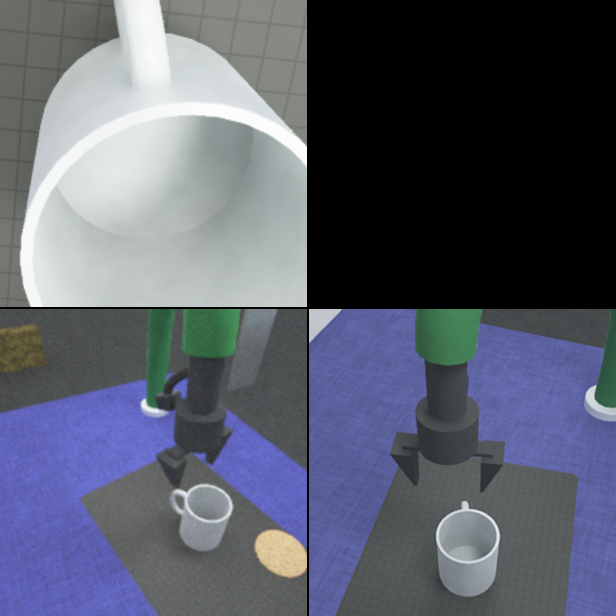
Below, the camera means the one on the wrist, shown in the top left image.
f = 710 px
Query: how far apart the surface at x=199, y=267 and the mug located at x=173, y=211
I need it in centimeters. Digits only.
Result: 3.3
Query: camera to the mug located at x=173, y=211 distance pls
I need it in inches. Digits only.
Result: 11.2
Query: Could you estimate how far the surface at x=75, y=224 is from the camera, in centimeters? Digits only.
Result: 26.8
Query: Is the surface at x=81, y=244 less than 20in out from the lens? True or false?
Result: true
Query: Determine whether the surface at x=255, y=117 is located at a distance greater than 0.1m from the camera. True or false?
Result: true
